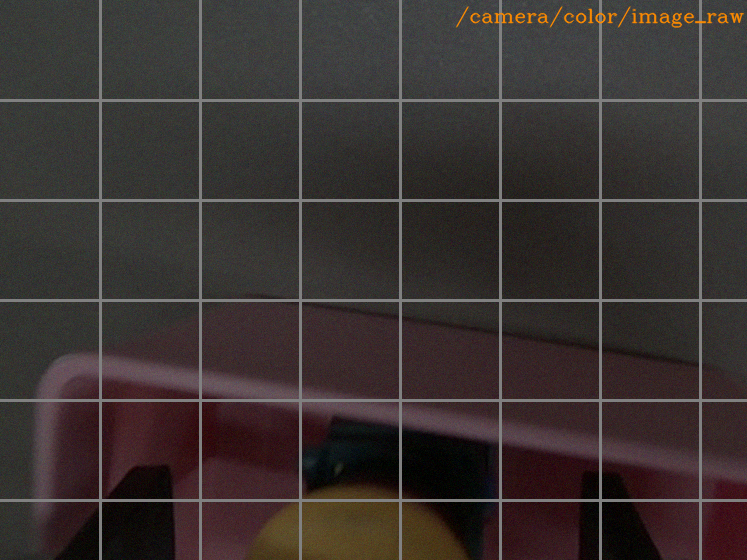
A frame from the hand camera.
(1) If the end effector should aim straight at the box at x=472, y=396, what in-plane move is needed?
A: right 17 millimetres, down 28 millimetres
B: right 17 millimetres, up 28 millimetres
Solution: B
